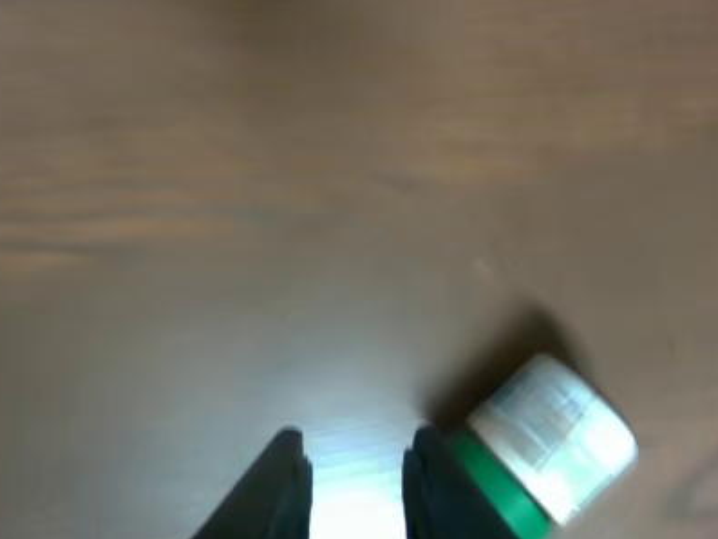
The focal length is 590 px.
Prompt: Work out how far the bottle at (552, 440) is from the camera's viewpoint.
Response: 288 millimeters

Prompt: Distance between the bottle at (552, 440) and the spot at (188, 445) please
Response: 193 millimeters

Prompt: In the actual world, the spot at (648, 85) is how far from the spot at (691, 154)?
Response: 51 millimeters

